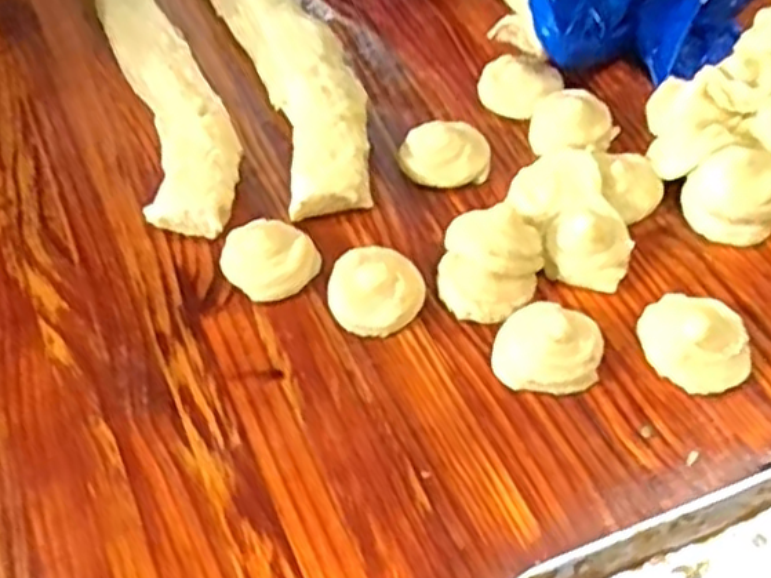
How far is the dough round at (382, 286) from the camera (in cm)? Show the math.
Edge pixels: (327, 292), (426, 292)
True size ≈ 8.5 cm
Apparent size = 426 - 327 = 99 px
Focal length ≈ 880 px
Distance from the camera = focal length * true size / apparent size = 880 * 8.5 / 99 = 75.6 cm
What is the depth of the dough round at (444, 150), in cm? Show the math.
Edge pixels: (397, 155), (491, 154)
True size ≈ 8.9 cm
Apparent size = sqrt((491 - 397)^2 + (155 - 154)^2) = 94 px
Distance from the camera = focal length * true size / apparent size = 880 * 8.9 / 94 = 83.3 cm
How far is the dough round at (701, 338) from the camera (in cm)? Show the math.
Edge pixels: (638, 340), (750, 340)
True size ≈ 8.9 cm
Apparent size = 750 - 638 = 112 px
Distance from the camera = focal length * true size / apparent size = 880 * 8.9 / 112 = 69.9 cm
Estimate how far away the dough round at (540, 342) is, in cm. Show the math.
Edge pixels: (492, 348), (604, 348)
True size ≈ 8.9 cm
Apparent size = 604 - 492 = 112 px
Distance from the camera = focal length * true size / apparent size = 880 * 8.9 / 112 = 69.9 cm
